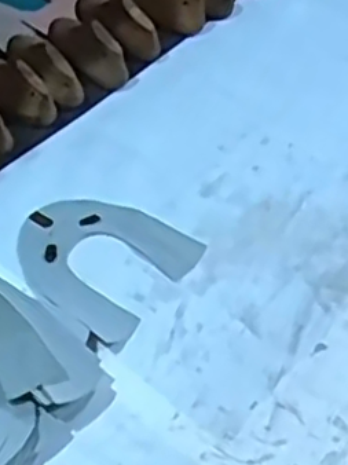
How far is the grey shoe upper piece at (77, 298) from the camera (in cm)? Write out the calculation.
Endpoints: (19, 232), (139, 321)
Real span: about 14.5 cm
Span in pixels = sqrt((139 - 19)^2 + (321 - 232)^2) = 149 px
Focal length: about 810 px
Distance from the camera = focal length * real span / span in pixels = 810 * 14.5 / 149 = 78.8 cm
